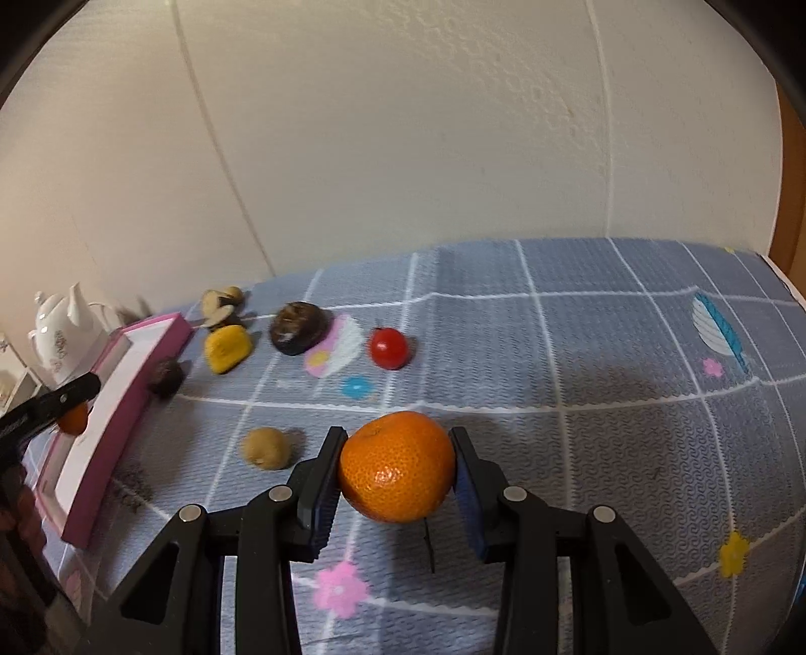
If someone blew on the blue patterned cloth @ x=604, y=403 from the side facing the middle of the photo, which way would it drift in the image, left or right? right
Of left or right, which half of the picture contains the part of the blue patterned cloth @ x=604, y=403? right
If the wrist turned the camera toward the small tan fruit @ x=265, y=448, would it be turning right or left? left
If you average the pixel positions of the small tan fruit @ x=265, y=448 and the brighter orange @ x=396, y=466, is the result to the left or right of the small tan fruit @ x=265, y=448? right
